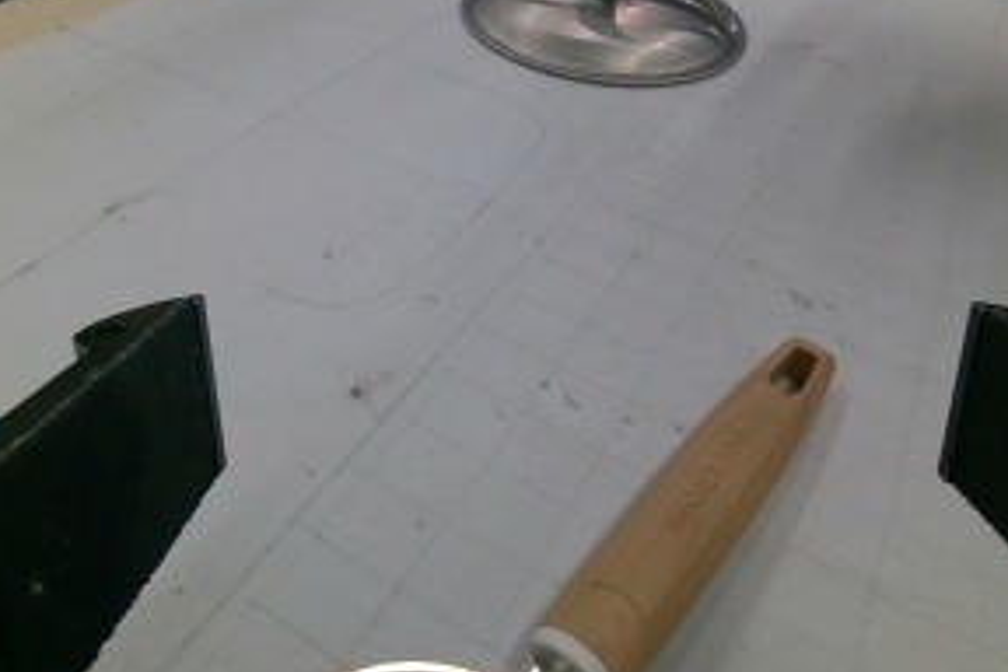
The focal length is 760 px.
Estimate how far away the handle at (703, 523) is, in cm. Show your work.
Real span ≈ 2.3 cm
Endpoints: (648, 484), (733, 545)
Span in pixels = √((733 − 648)² + (545 − 484)²) = 105 px
Distance from the camera = focal length × real span ÷ span in pixels = 760 × 2.3 ÷ 105 = 16.6 cm
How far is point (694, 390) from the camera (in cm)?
21.9
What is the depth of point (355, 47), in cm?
35.4
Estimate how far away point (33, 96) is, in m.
0.304
